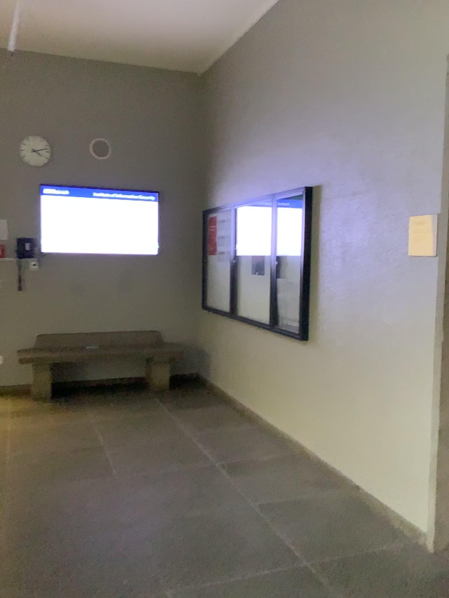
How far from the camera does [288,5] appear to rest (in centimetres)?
430

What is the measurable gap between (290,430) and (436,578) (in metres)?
1.83

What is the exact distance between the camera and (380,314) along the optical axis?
3240 millimetres

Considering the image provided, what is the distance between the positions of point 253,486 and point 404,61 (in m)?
2.68

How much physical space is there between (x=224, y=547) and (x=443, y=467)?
1173mm

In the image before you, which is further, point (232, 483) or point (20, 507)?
point (232, 483)

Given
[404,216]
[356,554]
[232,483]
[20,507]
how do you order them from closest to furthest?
1. [356,554]
2. [404,216]
3. [20,507]
4. [232,483]

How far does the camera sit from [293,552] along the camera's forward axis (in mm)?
2834

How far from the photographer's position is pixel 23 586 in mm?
2519

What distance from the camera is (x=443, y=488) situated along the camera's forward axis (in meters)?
2.79

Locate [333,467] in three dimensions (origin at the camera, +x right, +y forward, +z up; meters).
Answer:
(0.73, 3.76, -1.13)

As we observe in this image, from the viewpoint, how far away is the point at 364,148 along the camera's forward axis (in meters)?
3.37

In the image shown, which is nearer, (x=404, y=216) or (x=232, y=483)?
(x=404, y=216)

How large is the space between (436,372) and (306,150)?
200 centimetres

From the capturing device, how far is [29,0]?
156 inches

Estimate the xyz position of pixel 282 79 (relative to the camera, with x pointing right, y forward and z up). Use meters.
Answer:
(0.46, 4.41, 1.73)

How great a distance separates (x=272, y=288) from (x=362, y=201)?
1379 mm

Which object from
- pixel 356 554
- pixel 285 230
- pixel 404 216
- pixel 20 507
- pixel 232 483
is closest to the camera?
pixel 356 554

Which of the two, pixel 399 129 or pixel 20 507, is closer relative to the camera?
pixel 399 129

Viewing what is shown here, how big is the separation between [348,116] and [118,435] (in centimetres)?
296

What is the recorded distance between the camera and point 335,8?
12.0 feet

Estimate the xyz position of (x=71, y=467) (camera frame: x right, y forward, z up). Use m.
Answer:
(-1.05, 3.88, -1.16)

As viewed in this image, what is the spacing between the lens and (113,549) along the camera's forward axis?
2.84m
